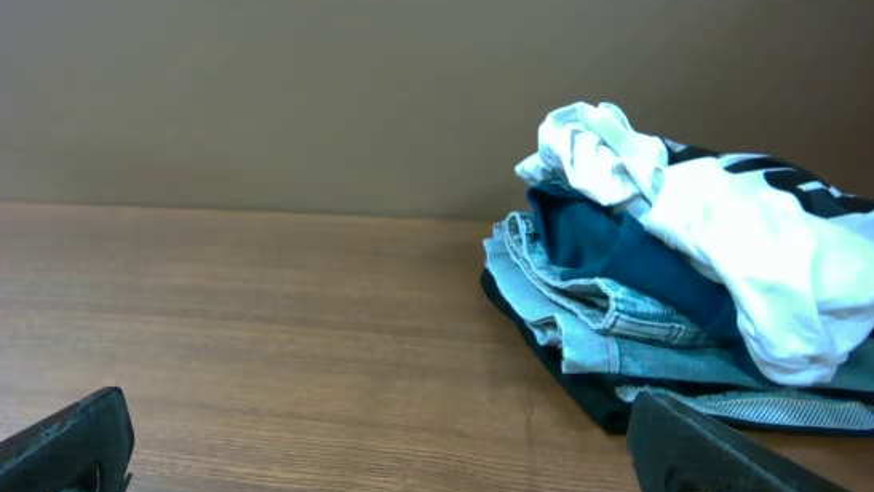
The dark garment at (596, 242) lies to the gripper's right.
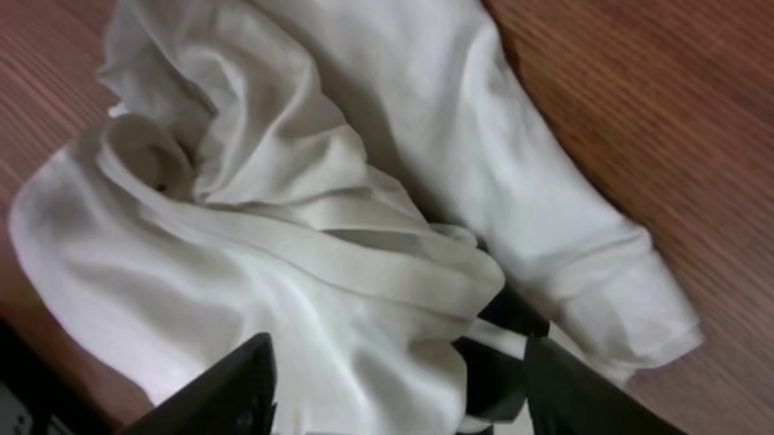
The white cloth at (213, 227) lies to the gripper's left.
